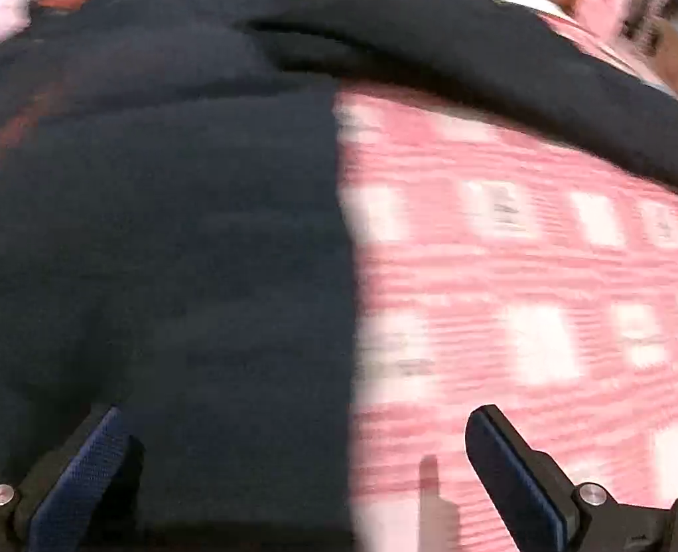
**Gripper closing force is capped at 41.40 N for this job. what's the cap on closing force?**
41.40 N

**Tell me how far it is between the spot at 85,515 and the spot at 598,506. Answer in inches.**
4.5

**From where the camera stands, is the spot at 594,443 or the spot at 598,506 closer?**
spot at 598,506

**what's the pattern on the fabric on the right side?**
It has rows of pale squares with thin lines running between them.

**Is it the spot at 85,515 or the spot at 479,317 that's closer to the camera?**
spot at 85,515

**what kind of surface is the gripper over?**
It's over a soft, cloth-covered surface, possibly a bed.

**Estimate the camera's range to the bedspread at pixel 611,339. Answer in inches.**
6.3

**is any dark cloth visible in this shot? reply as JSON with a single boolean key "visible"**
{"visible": true}

